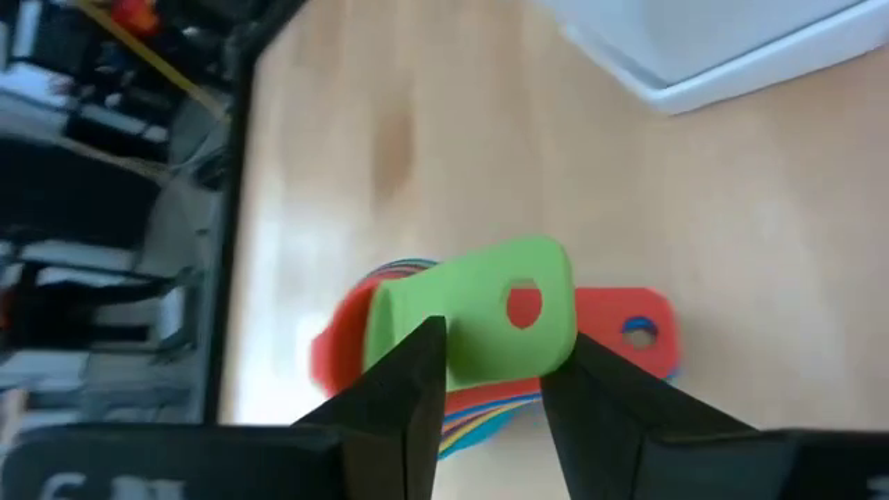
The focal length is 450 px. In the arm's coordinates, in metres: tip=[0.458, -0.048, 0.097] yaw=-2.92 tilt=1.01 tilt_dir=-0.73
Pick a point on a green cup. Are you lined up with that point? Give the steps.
Green cup: pixel (478, 313)
Spot straight below the gripper: (489, 332)
Error right in the picture ~ 0.002 m
Error up in the picture ~ 0.003 m
Picture right, in the arm's axes = (cos(yaw), sin(yaw)) = (cos(-2.92), sin(-2.92)) = (-0.976, -0.220)
Picture up, in the arm's axes = (-sin(yaw), cos(yaw)) = (0.220, -0.976)
Move = error right * picture right + error up * picture up = 0.002 * (-0.976, -0.220) + 0.003 * (0.220, -0.976) = (-0.001, -0.003) m
New position = tip + move = (0.458, -0.048) + (-0.001, -0.003) = (0.457, -0.051) m
Distance to move = sqrt((-0.001)**2 + (-0.003)**2) = 0.003 m
Lined up (within 0.02 m)? 0.003 < 0.02, so yes
